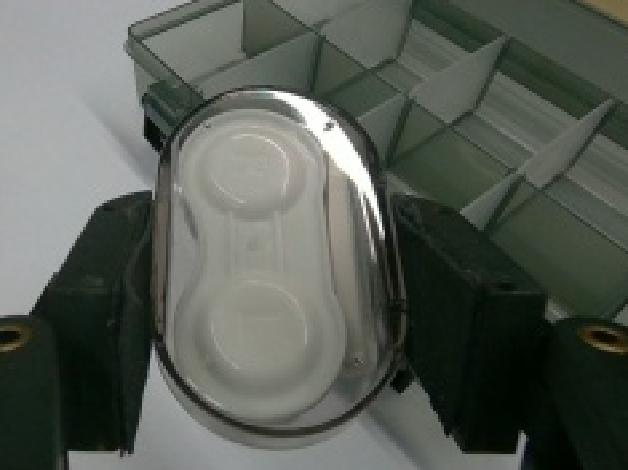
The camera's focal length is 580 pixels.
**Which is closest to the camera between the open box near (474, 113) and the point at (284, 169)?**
point at (284, 169)

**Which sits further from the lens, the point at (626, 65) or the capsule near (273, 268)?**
point at (626, 65)

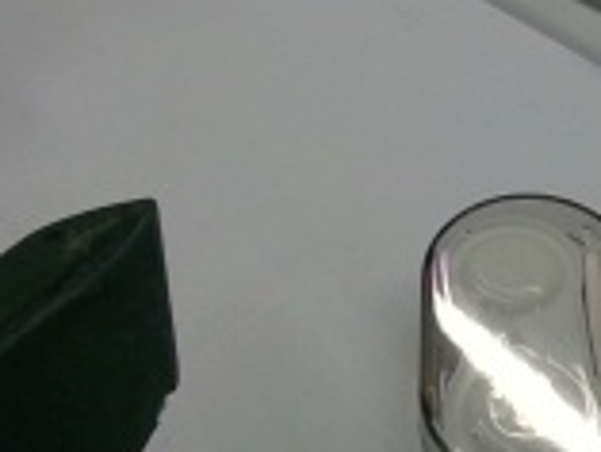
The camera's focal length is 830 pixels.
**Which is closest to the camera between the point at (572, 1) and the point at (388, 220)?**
point at (388, 220)

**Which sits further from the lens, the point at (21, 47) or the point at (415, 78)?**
point at (21, 47)

